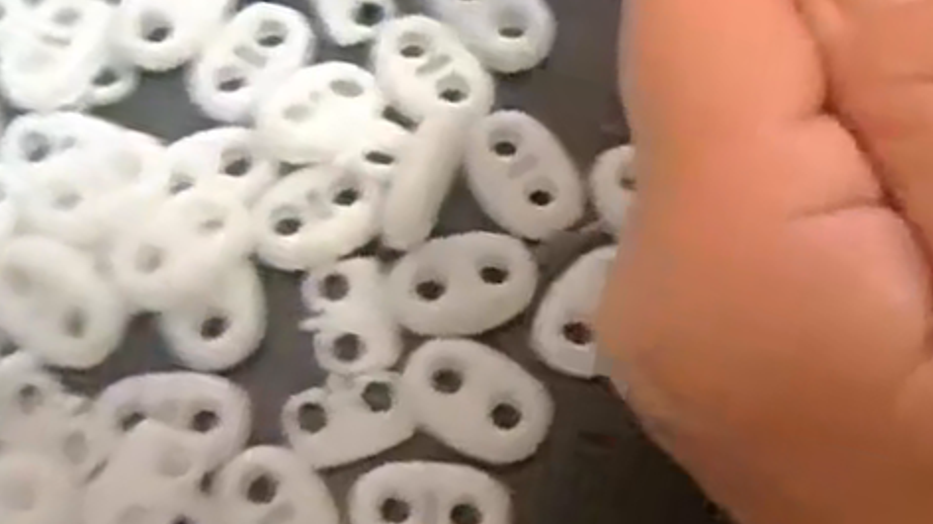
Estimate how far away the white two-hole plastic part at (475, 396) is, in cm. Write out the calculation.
Opposite edges: (405, 365), (546, 435)
Real size ≈ 2.3 cm
Size in the image = sqrt((546 - 405)^2 + (435 - 365)^2) = 157 px
Focal length ≈ 1480 px
Depth = focal length * real size / size in the image = 1480 * 2.3 / 157 = 21.7 cm
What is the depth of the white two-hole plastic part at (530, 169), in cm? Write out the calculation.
Opposite edges: (485, 116), (558, 237)
Real size ≈ 2.2 cm
Size in the image = sqrt((558 - 485)^2 + (237 - 116)^2) = 141 px
Depth = focal length * real size / size in the image = 1480 * 2.2 / 141 = 23.1 cm
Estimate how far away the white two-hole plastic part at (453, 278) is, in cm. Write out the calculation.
Opposite edges: (386, 282), (537, 282)
Real size ≈ 2.3 cm
Size in the image = 537 - 386 = 151 px
Depth = focal length * real size / size in the image = 1480 * 2.3 / 151 = 22.5 cm
